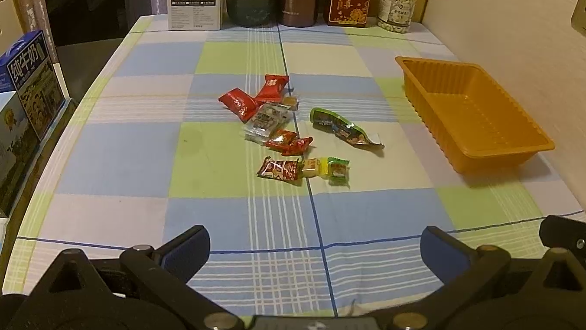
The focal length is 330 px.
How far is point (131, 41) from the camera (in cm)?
64.1
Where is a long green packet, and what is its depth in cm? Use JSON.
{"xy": [346, 129], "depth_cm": 46.0}
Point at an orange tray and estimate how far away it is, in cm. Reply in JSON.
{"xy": [489, 153], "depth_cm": 39.1}
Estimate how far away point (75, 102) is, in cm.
91.4
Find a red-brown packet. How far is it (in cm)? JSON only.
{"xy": [280, 169], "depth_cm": 40.5}
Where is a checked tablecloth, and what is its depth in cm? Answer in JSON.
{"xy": [121, 153], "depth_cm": 39.8}
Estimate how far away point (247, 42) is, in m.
0.689
